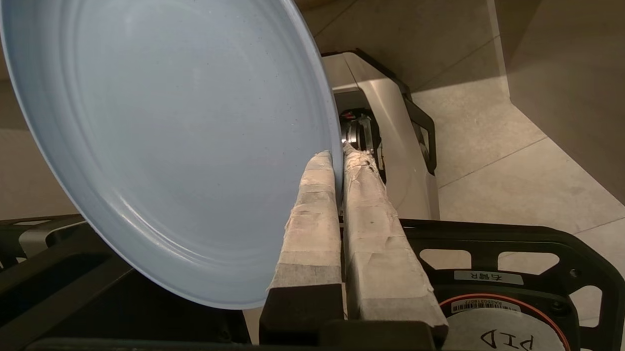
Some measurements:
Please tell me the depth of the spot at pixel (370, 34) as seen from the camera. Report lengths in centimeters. 102.5 centimeters
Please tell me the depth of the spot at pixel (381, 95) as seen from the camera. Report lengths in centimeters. 84.8 centimeters
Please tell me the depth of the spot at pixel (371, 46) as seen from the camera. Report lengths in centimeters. 103.5 centimeters
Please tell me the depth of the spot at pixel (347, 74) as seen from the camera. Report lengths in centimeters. 87.0 centimeters
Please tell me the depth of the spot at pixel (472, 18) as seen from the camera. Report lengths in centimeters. 91.6 centimeters
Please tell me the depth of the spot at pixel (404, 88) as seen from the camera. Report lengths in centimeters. 85.8 centimeters
